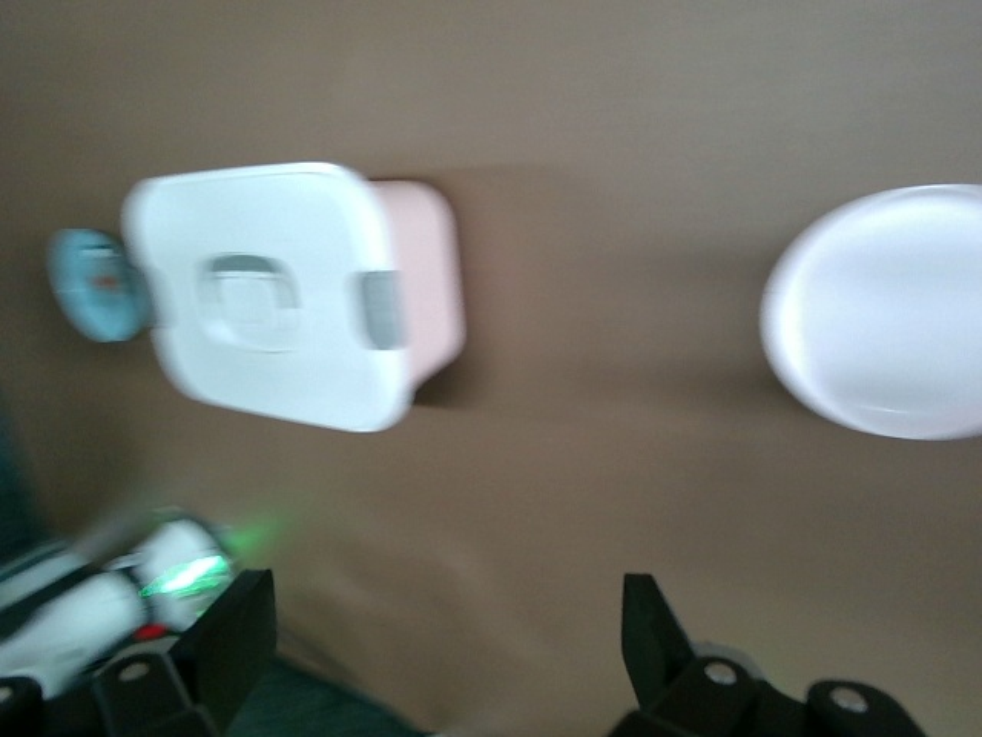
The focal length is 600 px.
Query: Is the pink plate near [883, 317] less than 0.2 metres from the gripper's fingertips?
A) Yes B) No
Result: B) No
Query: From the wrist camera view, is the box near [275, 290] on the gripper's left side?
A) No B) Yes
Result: B) Yes
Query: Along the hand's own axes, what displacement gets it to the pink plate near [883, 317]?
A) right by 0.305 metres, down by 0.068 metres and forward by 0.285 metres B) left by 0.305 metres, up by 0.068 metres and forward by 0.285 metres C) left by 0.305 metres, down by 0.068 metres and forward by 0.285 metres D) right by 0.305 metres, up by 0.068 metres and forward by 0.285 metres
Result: D) right by 0.305 metres, up by 0.068 metres and forward by 0.285 metres
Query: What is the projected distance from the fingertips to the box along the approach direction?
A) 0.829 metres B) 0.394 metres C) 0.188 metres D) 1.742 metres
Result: B) 0.394 metres
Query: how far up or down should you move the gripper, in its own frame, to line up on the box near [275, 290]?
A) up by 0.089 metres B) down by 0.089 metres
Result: A) up by 0.089 metres
